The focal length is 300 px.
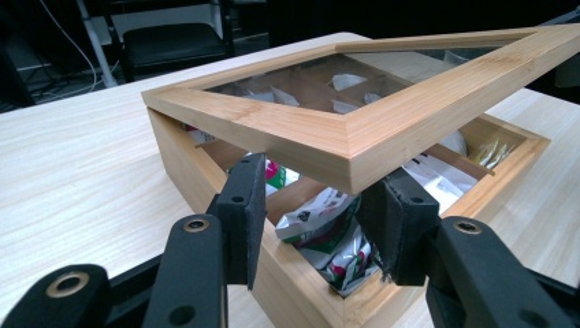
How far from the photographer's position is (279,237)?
0.477 feet

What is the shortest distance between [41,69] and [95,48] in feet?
1.708

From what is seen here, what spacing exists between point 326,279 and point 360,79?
194 mm

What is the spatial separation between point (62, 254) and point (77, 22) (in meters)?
2.111

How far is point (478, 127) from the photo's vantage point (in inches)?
9.93

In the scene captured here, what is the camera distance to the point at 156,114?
24.3 cm

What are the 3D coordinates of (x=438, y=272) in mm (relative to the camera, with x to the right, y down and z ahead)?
(35, 25, 69)

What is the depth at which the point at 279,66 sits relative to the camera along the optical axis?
0.309 metres

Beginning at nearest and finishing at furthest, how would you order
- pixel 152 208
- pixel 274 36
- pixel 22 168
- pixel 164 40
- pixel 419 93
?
pixel 419 93 → pixel 152 208 → pixel 22 168 → pixel 164 40 → pixel 274 36

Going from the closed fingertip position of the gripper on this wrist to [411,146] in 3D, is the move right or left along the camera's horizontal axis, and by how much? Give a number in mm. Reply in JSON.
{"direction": "right", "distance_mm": 28}

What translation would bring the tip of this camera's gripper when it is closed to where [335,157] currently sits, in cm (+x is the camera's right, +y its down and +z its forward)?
(0.3, -0.9, -3.3)

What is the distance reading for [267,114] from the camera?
12.5cm

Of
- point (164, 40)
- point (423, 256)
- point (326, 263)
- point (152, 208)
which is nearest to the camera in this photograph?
point (423, 256)

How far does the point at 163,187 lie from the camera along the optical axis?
0.916ft

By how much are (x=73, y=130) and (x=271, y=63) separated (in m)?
0.252

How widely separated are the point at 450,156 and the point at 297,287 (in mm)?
150

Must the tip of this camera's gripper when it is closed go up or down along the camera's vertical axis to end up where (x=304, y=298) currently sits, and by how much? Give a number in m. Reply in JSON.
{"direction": "down", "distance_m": 0.051}

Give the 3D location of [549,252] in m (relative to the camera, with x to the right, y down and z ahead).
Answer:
(0.206, 0.070, 0.233)

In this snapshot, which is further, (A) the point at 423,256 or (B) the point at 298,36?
(B) the point at 298,36

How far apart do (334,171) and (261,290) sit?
12.2cm

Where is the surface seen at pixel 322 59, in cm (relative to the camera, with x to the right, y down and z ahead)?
(3.6, -11.7, 33.1)

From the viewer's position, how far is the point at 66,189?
276 millimetres

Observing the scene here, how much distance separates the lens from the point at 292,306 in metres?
0.145

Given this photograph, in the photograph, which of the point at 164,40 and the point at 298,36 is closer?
the point at 164,40

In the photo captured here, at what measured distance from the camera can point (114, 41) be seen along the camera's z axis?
1098mm

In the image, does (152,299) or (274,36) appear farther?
(274,36)

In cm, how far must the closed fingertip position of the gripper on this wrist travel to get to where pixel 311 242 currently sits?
5.1
